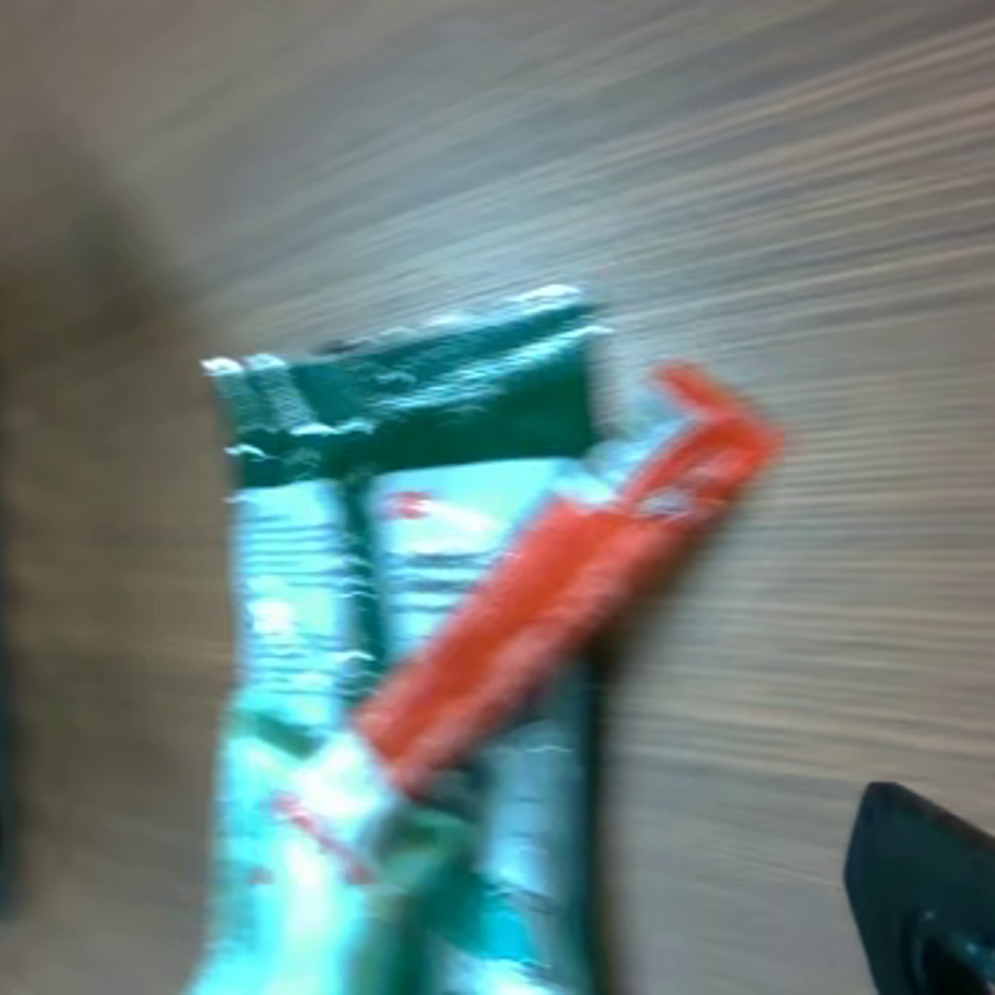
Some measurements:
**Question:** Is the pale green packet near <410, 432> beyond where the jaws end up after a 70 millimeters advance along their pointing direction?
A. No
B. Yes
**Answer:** B.

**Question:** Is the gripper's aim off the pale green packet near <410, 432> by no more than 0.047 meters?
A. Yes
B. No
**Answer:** A.

